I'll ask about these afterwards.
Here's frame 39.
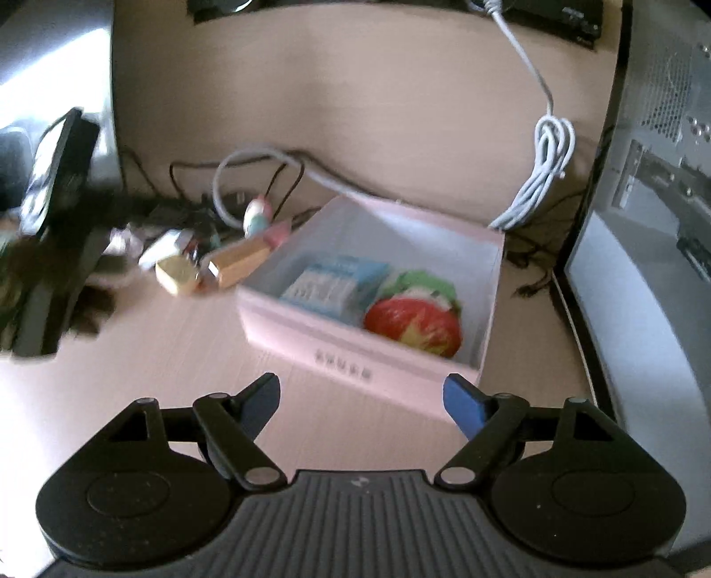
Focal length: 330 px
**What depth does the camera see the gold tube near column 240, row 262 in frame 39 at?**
Approx. 0.338 meters.

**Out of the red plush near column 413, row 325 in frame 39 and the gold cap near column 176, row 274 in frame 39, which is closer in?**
The red plush.

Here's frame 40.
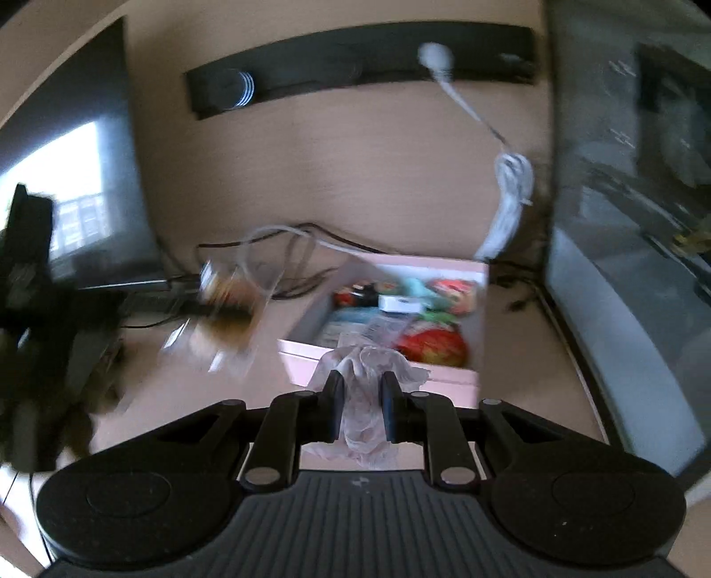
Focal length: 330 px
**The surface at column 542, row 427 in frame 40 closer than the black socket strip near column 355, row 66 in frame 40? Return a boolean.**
True

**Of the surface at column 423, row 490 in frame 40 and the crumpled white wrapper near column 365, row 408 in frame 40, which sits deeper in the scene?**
The crumpled white wrapper near column 365, row 408 in frame 40.

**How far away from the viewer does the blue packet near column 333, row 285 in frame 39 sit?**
Approx. 0.279 meters.

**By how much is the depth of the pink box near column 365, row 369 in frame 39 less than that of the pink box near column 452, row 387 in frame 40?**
0.038 meters.

